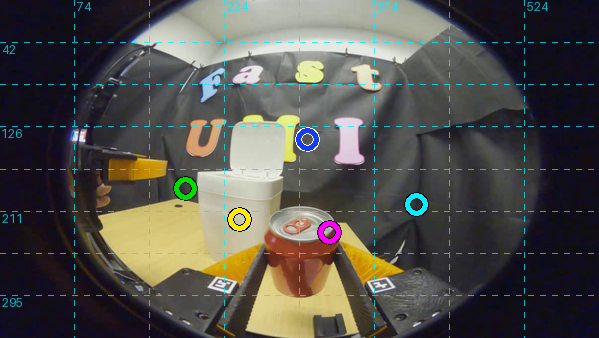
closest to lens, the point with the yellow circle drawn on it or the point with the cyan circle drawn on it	The point with the yellow circle drawn on it
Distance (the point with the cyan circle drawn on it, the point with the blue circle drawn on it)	0.766 m
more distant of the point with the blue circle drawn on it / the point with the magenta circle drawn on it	The point with the blue circle drawn on it
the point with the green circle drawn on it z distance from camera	0.914 m
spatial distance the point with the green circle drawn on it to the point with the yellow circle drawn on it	0.891 m
